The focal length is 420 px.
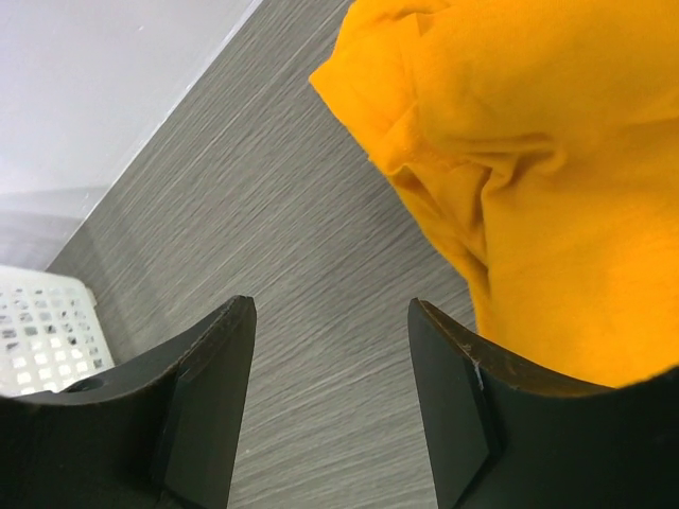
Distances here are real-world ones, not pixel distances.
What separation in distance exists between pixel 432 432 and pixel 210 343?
2.57 inches

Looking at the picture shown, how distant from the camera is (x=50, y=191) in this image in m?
0.301

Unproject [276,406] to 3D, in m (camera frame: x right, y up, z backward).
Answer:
(-0.039, -0.091, -0.254)

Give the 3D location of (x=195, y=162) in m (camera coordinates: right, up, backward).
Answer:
(-0.097, 0.063, -0.277)

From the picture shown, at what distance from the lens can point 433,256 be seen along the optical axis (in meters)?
0.197

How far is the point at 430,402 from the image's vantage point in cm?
11.8

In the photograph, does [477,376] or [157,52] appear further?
[157,52]

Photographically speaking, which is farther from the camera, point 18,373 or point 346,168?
point 18,373

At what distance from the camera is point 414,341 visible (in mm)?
143

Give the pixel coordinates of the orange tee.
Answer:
(530, 191)

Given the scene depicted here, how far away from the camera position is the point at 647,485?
4.2 cm

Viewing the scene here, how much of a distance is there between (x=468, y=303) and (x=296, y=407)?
12.2cm

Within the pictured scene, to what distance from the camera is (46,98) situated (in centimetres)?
23.2

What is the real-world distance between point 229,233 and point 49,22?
137 mm

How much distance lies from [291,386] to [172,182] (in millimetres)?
162

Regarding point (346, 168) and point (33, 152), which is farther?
point (33, 152)

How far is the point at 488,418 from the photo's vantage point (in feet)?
0.243

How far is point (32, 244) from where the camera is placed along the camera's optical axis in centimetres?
34.7
